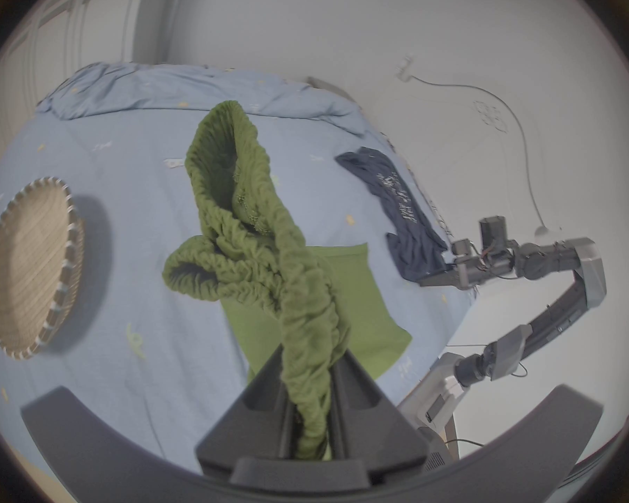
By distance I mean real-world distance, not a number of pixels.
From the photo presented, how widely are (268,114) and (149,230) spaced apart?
0.52 metres

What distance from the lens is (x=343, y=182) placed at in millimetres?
508

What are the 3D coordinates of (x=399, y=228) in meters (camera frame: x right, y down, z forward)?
(0.277, -0.073, 0.551)

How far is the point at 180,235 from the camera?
0.25m

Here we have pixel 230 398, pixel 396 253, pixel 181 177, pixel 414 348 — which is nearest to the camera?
pixel 230 398

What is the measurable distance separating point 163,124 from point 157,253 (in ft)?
1.17

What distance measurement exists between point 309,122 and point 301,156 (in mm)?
242

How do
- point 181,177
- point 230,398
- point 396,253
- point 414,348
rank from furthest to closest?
point 396,253
point 414,348
point 181,177
point 230,398

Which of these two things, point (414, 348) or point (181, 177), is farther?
point (414, 348)

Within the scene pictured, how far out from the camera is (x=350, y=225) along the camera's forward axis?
0.45m

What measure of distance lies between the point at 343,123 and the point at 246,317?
0.82m

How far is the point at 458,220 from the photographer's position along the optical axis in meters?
0.84

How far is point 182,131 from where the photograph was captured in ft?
1.06

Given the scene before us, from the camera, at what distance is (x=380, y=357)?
0.33m

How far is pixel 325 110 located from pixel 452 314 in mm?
901

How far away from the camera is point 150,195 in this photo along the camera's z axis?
24.5 centimetres

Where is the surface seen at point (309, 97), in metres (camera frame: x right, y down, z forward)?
(-0.016, -0.592, 0.560)

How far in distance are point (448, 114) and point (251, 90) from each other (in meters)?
1.11

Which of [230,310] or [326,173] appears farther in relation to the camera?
[326,173]

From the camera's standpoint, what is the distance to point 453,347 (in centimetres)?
46.4

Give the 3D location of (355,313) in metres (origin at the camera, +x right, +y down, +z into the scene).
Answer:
(0.081, 0.122, 0.342)

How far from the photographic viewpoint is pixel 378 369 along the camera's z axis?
0.31 m

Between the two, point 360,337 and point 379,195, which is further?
point 379,195
